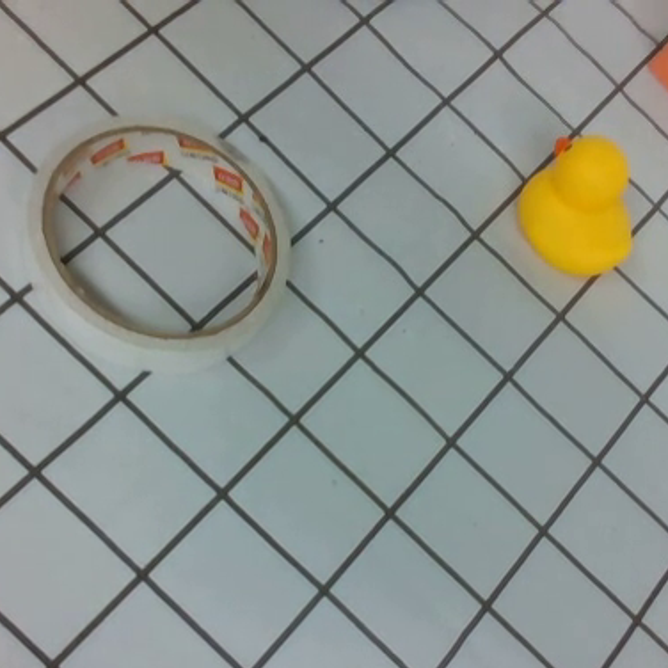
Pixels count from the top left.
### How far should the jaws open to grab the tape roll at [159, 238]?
approx. 9.2 centimeters

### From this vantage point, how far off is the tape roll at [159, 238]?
approx. 38.7 centimeters

